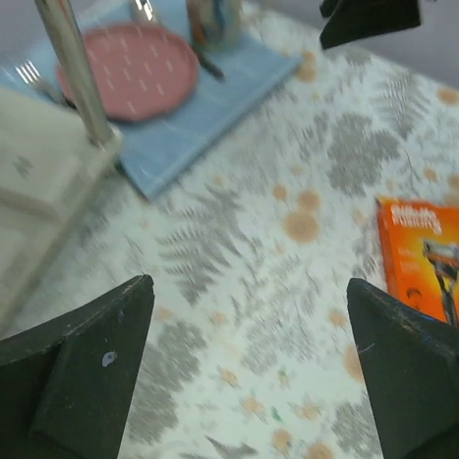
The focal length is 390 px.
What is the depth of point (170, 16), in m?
0.62
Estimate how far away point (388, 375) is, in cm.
10.5
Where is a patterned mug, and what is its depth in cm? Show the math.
Location: (213, 19)
Edges: (190, 25), (240, 25)
Span in pixels = 240 - 190 = 50 px
Actual span ≈ 7.5 cm
Distance = focal length * actual span / span in pixels = 390 * 7.5 / 50 = 58.5 cm
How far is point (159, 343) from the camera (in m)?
0.40
